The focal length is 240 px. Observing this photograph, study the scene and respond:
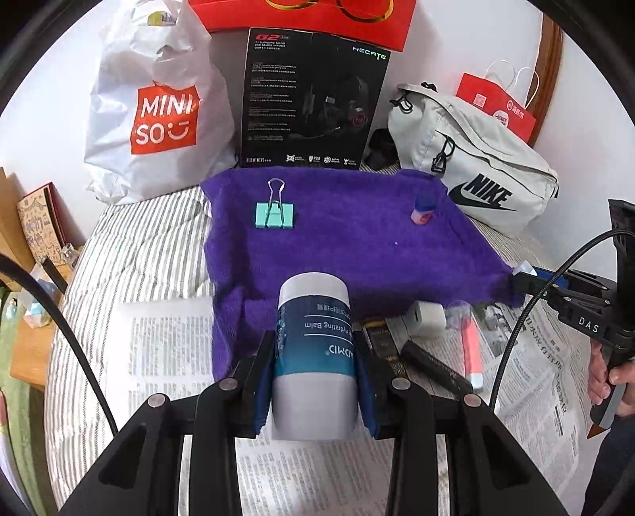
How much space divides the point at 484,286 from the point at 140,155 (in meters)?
0.433

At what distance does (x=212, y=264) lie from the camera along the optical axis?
0.596ft

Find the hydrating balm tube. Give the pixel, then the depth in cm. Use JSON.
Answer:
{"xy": [313, 349], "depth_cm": 8.9}

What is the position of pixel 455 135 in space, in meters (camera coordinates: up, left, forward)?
(0.231, -0.235, 0.302)

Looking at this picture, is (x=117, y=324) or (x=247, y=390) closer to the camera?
(x=247, y=390)

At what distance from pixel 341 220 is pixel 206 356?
217 mm

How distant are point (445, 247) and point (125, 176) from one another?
44.5cm

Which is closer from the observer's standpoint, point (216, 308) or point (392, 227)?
point (216, 308)

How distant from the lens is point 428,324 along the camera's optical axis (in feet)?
0.622

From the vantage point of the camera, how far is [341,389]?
0.268 ft

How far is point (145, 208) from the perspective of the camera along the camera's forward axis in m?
0.272

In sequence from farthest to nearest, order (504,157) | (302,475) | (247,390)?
1. (504,157)
2. (302,475)
3. (247,390)

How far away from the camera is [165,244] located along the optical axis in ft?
0.776

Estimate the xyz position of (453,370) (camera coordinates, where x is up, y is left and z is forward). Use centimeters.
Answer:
(-8.3, -12.3, 17.7)

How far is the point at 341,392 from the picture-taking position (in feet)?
0.266

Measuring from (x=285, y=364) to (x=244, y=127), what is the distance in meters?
0.346

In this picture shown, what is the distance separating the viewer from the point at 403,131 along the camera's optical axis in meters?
0.364

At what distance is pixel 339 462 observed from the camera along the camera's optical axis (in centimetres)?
13.2

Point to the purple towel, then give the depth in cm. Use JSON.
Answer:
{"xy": [349, 246], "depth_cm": 26.6}
